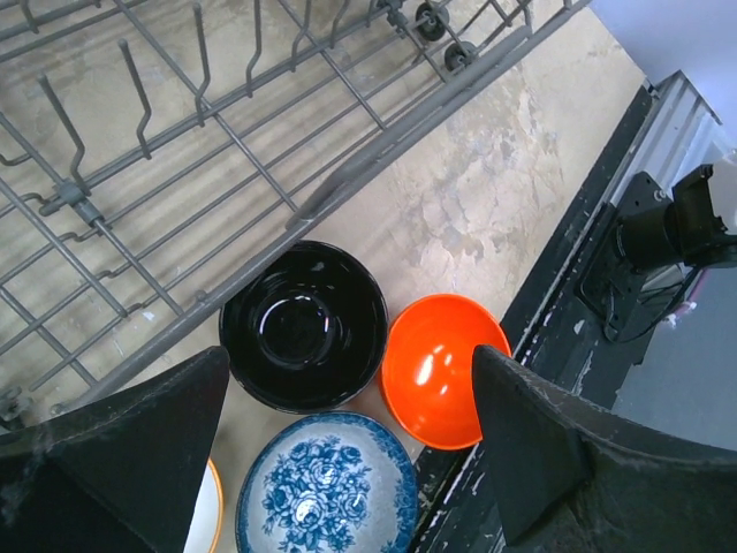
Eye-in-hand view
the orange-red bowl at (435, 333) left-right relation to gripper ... right
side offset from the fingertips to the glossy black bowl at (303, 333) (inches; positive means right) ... -1.7
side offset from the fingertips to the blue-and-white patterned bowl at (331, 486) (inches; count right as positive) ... -0.9
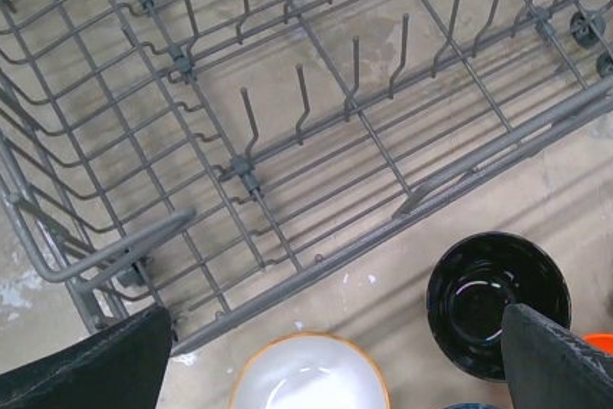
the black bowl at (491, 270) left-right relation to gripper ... right
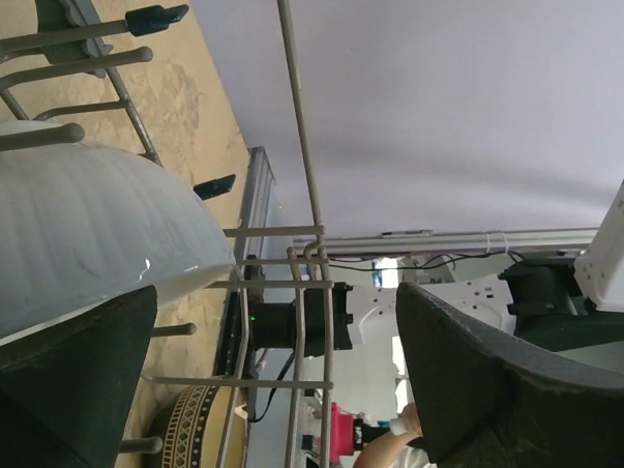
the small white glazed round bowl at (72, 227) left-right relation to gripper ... left
